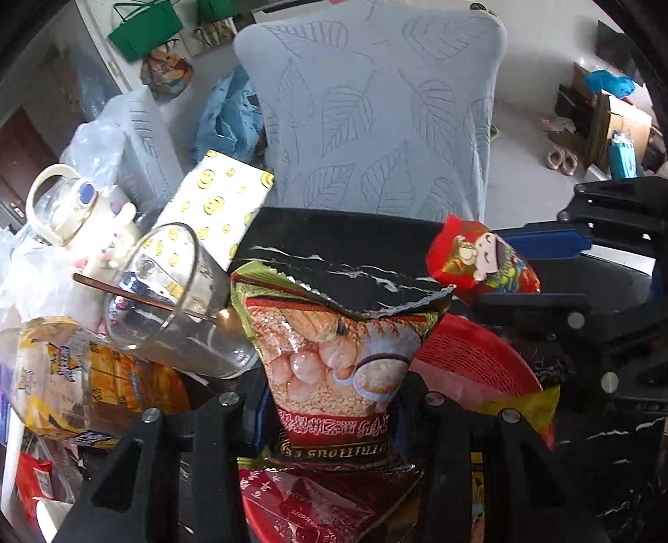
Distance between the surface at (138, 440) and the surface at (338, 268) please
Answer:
204mm
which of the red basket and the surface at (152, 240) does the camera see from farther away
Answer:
the surface at (152, 240)
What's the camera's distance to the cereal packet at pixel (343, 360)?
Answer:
68mm
